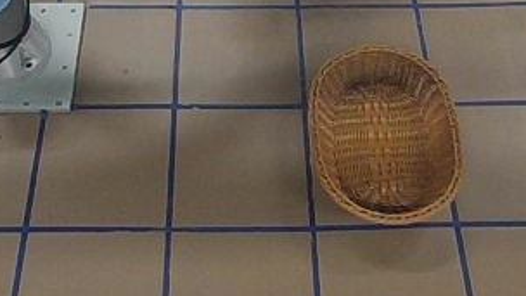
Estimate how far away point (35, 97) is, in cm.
117.8
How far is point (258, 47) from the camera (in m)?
1.245
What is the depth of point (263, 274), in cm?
102.6
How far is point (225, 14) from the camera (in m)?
1.292
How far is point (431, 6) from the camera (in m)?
1.297
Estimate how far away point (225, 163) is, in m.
1.124
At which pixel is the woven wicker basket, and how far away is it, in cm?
(386, 135), 112.7 cm
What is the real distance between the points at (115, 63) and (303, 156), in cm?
40.6
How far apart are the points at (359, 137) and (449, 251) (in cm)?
24.2
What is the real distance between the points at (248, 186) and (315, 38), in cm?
34.6
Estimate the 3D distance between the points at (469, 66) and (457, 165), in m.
0.275
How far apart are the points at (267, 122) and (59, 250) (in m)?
0.422
